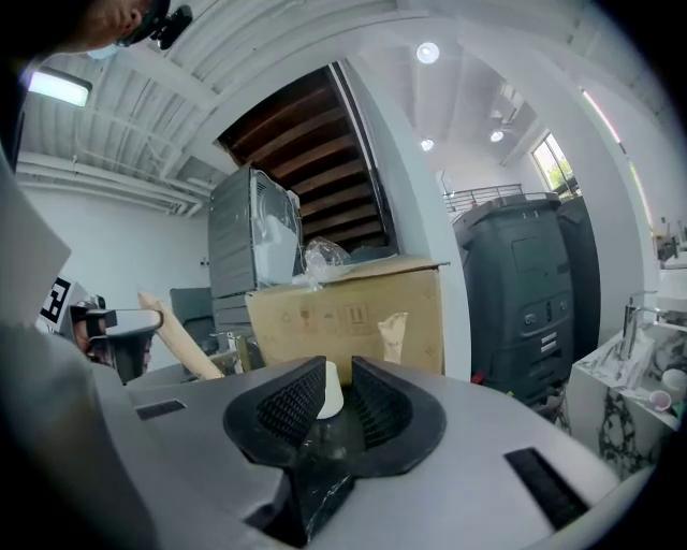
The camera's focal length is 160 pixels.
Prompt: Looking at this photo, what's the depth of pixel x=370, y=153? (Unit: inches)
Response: 59.4 inches from the camera.

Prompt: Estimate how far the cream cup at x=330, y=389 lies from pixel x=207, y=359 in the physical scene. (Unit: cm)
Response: ~21.3 centimeters

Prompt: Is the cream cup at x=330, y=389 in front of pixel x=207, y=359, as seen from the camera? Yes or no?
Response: no

